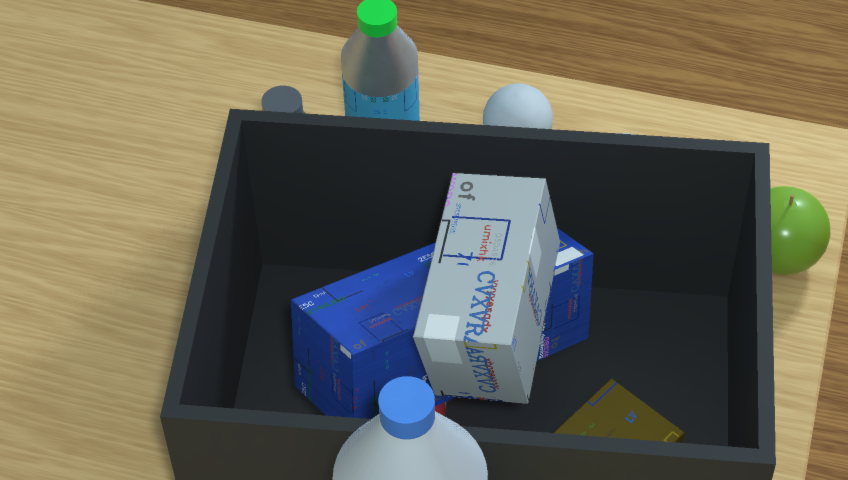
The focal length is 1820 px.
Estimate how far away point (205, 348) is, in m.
1.212
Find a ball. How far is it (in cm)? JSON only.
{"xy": [518, 108], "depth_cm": 144.5}
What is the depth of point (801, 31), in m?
2.494
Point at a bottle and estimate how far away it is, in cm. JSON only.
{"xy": [380, 66], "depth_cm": 138.4}
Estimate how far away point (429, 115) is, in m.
1.514
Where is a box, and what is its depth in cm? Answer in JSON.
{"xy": [488, 288], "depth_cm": 115.1}
